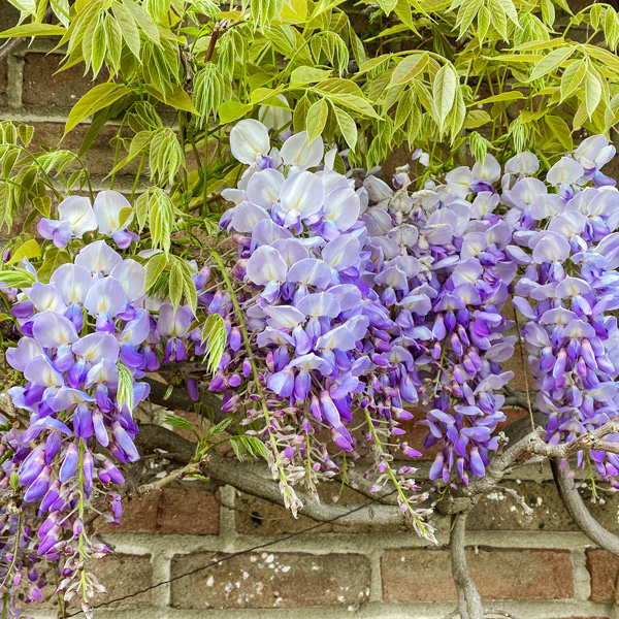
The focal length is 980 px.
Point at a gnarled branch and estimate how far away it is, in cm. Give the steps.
Location: (258, 482)
Endpoints: (136, 436), (404, 523)
Size in pixels = √((404 - 136)² + (523 - 436)²) = 282 px
Real size ≈ 28.3 cm
Depth = focal length · real size / size in pixels = 980 · 28.3 / 282 = 98.3 cm
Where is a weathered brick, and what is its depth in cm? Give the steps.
Location: (270, 581)
Endpoints: (173, 583), (369, 579)
Size in pixels = √((369 - 173)² + (583 - 579)²) = 196 px
Real size ≈ 23.5 cm
Depth = focal length · real size / size in pixels = 980 · 23.5 / 196 = 117.5 cm
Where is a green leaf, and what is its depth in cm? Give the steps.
Location: (95, 102)
Endpoints: (65, 126), (125, 86)
Size in pixels = √((125 - 65)² + (126 - 86)²) = 72 px
Real size ≈ 6.1 cm
Depth = focal length · real size / size in pixels = 980 · 6.1 / 72 = 83.0 cm
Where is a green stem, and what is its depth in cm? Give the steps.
Location: (250, 357)
Endpoints: (213, 250), (287, 485)
Size in pixels = √((287 - 213)² + (485 - 250)²) = 246 px
Real size ≈ 20.1 cm
Depth = focal length · real size / size in pixels = 980 · 20.1 / 246 = 80.1 cm
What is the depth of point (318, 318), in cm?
78.6
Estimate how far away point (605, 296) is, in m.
0.889
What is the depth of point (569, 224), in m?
0.901
